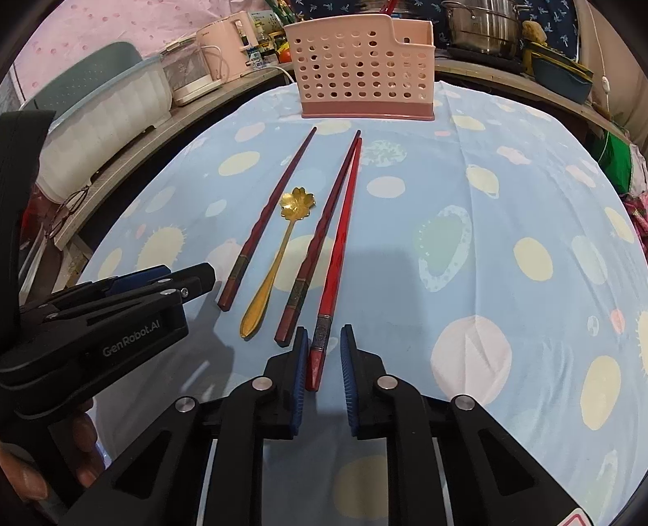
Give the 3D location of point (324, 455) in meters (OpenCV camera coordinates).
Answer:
(0.000, 0.088, 0.092)

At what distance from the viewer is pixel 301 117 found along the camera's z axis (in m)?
0.32

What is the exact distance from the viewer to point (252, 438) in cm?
5.2

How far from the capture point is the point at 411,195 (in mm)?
181

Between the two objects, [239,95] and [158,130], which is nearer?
[158,130]

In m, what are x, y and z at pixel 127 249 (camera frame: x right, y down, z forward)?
(-0.219, -0.018, 0.220)

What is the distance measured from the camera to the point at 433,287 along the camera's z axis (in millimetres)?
134

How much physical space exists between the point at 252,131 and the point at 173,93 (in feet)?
1.75

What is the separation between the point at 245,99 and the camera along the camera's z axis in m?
0.51

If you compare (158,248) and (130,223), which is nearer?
(158,248)

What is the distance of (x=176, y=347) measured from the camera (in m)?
0.14

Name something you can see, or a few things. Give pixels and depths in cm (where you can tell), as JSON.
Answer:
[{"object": "dark red chopstick", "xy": [319, 239], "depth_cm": 16.9}, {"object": "green bag", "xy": [613, 157]}, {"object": "pink perforated utensil basket", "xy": [364, 67], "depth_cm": 23.8}, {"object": "bright red chopstick", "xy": [339, 251], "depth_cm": 15.9}, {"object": "gold flower spoon", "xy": [297, 204], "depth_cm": 18.6}, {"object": "pink kettle", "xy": [229, 42]}]

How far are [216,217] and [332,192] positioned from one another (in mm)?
105

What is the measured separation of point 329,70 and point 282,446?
1.208ft

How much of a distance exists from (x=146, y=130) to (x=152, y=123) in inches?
0.96

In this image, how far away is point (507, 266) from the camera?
0.13m

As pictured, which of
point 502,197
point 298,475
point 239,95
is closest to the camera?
point 298,475

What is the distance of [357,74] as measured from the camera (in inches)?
9.90
